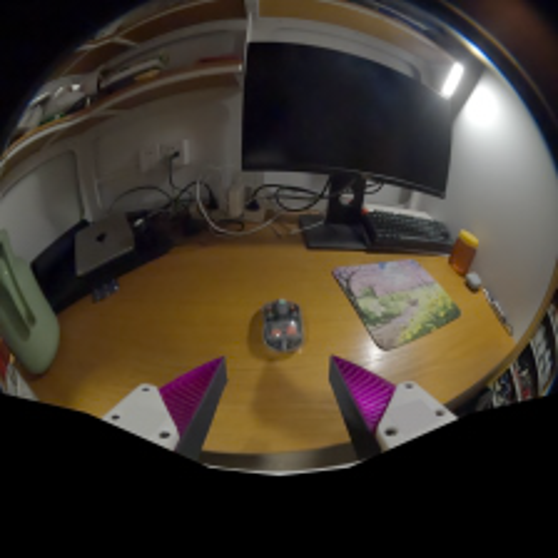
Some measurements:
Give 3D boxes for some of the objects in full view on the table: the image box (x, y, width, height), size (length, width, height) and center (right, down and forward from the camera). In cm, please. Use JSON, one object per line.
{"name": "transparent computer mouse", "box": [262, 299, 42, 55], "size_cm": [7.5, 5.5, 3.2], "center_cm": [0.4, 7.2, 31.2]}

